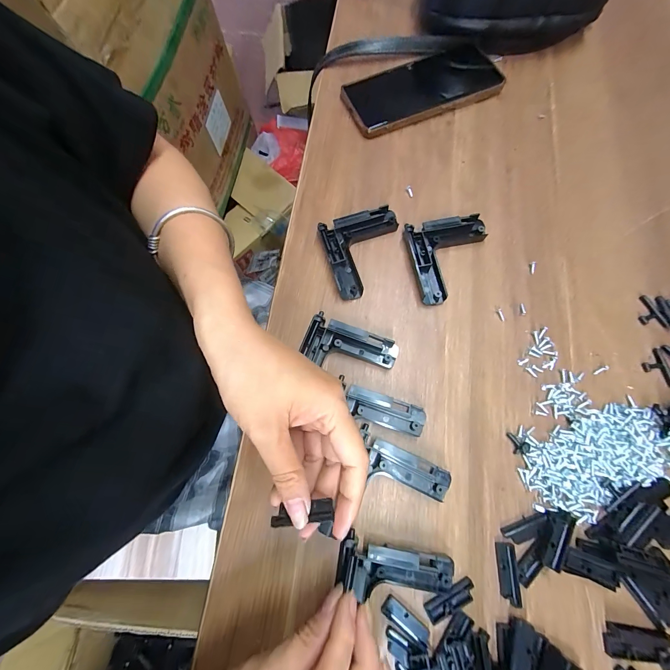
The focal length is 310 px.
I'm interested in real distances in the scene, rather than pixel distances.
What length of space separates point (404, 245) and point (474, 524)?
0.230 meters

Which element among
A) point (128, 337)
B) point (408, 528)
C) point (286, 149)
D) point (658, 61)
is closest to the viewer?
point (128, 337)

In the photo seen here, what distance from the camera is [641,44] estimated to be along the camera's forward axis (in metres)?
0.338

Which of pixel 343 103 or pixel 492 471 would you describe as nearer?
pixel 492 471

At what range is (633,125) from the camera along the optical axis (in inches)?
12.75

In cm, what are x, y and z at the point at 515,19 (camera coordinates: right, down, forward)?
(18.7, -32.6, 31.9)

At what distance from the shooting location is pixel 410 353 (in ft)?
0.843

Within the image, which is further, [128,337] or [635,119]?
[635,119]

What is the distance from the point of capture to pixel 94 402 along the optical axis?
6.70 inches

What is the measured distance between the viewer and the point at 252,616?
8.05 inches

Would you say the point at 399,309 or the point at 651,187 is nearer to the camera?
the point at 399,309

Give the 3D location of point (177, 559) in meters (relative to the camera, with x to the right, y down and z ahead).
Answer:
(-0.243, 0.346, 0.476)

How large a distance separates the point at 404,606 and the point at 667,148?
0.491 meters

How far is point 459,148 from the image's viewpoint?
317 millimetres

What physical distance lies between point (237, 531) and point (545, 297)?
12.29 inches

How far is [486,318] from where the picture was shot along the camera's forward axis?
26.6 centimetres

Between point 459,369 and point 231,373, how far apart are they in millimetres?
180

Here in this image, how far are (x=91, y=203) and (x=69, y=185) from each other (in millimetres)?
13

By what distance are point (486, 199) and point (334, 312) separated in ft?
0.619

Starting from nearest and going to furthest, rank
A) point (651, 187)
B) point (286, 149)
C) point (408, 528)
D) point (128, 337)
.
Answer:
point (128, 337), point (408, 528), point (651, 187), point (286, 149)

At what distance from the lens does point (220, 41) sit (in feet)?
2.065

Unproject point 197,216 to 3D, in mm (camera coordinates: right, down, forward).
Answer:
(-103, -89, 232)

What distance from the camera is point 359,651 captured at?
6.28 inches
